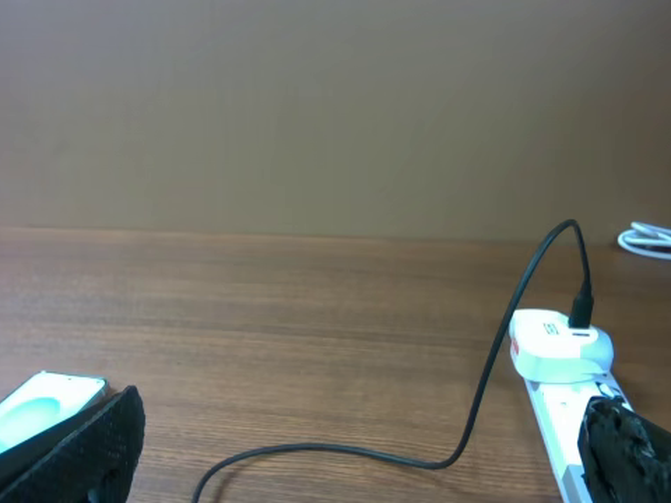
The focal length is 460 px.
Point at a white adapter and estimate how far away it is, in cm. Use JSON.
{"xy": [561, 355], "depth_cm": 32.8}
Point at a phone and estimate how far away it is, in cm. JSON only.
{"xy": [49, 398], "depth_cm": 34.3}
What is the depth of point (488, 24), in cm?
52.0
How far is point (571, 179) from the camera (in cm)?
59.7
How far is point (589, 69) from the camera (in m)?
0.535
